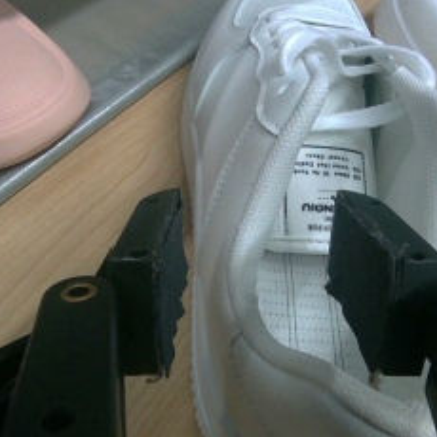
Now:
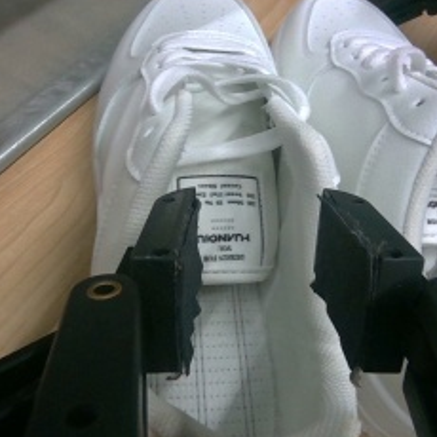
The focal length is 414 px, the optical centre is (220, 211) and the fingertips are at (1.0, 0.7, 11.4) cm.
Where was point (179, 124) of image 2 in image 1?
[319, 85]
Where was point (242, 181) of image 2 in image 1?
[348, 154]
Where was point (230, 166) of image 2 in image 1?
[338, 138]
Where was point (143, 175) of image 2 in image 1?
[280, 131]
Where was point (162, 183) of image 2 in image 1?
[298, 143]
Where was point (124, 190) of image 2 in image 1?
[254, 146]
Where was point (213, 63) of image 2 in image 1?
[330, 34]
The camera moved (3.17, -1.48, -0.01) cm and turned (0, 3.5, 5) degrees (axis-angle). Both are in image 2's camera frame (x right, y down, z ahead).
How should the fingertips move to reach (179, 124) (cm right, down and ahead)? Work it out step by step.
Match in image 1: (319, 85)
Lens distortion: small
Without the rotation = (319, 85) rotated by (0, -3.5, -5) degrees = (281, 80)
Shift in x = 281 - 179 = 102 px
Pixels from centre = 281 - 220 = 61 px
Depth = (focal length · move right - pixels from centre · move ahead) / shift = (414 · 3.17 - 61 · (-0.01)) / 102 = (1312.38 - (-0.61)) / 102 = 1312.99 / 102 = 12.9 cm
Right of the camera = (x - centre x) · depth / focal length = (179 - 220) · 12.9 / 414 = -1.3 cm
Down from the camera = (y - centre y) · depth / focal length = (124 - 211) · 12.9 / 414 = -2.7 cm
From the fingertips = (right, down, depth) - fingertips = (-1.3, -2.7, 12.9) - (1.0, 0.7, 11.4) = (-2.3, -3.4, 1.5) cm
Is that point where the fingertips would close? no
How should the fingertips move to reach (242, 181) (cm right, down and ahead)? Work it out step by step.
Match in image 1: (348, 154)
Lens distortion: small
Without the rotation = (348, 154) rotated by (0, -3.5, -5) degrees = (315, 145)
Shift in x = 315 - 242 = 73 px
Pixels from centre = 315 - 220 = 95 px
Depth = (focal length · move right - pixels from centre · move ahead) / shift = (414 · 3.17 - 95 · (-0.01)) / 73 = (1312.38 - (-0.95)) / 73 = 1313.33 / 73 = 18.0 cm
Right of the camera = (x - centre x) · depth / focal length = (242 - 220) · 18.0 / 414 = 1.0 cm
Down from the camera = (y - centre y) · depth / focal length = (181 - 211) · 18.0 / 414 = -1.3 cm
From the fingertips = (right, down, depth) - fingertips = (1.0, -1.3, 18.0) - (1.0, 0.7, 11.4) = (0.0, -2.0, 6.6) cm
Is that point where the fingertips would close? no
